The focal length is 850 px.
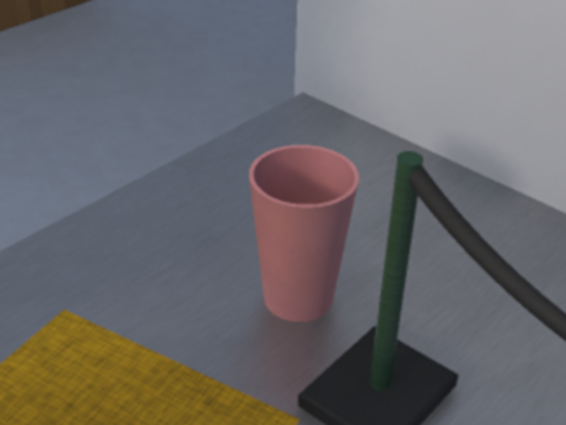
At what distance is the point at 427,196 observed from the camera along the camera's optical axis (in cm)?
45.7

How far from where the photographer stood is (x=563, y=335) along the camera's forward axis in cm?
43.7

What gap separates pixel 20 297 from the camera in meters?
0.649

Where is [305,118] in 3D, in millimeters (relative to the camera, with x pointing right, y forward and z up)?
(24, 869, 95)

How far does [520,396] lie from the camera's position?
57.9 cm

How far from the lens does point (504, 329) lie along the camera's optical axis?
2.072 feet

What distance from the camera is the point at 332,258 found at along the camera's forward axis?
600 millimetres

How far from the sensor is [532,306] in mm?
443

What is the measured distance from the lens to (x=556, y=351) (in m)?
0.613

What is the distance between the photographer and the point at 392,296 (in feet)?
1.678

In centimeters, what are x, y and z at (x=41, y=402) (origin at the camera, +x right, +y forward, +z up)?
(-15.8, 56.9, -12.5)
